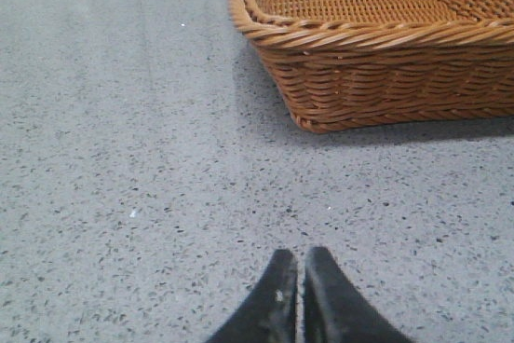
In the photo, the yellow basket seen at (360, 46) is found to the right of the gripper.
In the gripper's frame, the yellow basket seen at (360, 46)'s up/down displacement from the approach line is 53 mm up.
